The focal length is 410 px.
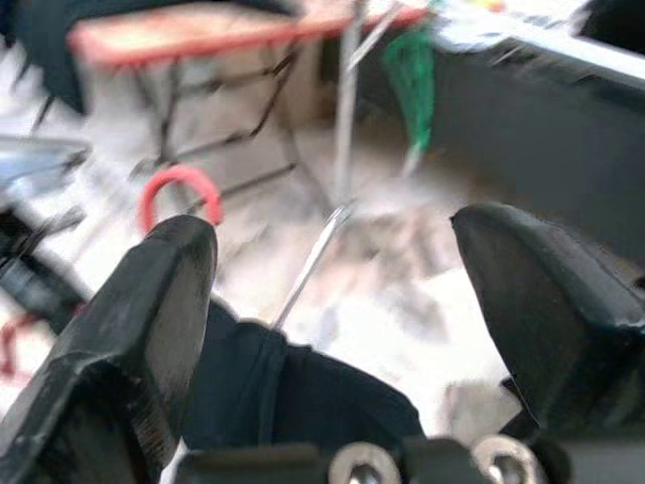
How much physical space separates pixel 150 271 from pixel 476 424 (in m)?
1.065

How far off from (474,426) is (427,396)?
120 millimetres

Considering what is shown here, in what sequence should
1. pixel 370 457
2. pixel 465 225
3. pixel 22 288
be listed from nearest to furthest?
pixel 370 457, pixel 465 225, pixel 22 288

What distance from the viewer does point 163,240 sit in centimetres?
7.6

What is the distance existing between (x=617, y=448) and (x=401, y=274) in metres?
1.221

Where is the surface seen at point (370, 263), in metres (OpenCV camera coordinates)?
(0.151, 0.082, 1.268)

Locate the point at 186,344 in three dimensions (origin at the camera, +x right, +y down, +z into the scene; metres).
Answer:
(-0.024, 0.019, 0.073)

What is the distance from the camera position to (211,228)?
9.7cm

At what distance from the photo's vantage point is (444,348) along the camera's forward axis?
108.6cm

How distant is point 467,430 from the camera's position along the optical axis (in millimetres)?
943

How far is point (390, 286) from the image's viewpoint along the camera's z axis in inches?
47.61

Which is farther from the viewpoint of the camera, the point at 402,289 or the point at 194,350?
the point at 402,289

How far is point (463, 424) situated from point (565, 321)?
1028 millimetres

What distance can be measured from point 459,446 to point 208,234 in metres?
0.065

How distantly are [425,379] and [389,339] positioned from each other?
0.135 m

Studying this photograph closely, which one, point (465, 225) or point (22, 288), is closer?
point (465, 225)

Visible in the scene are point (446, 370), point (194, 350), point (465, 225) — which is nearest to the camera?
point (194, 350)

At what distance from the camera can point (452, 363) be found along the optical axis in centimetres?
105.6

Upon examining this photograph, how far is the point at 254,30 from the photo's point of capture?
0.727 meters

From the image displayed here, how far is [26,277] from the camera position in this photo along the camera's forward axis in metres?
0.298

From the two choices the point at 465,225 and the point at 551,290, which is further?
the point at 465,225

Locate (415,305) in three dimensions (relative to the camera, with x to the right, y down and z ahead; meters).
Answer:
(0.272, 0.196, 1.176)

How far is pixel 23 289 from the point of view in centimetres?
29.7
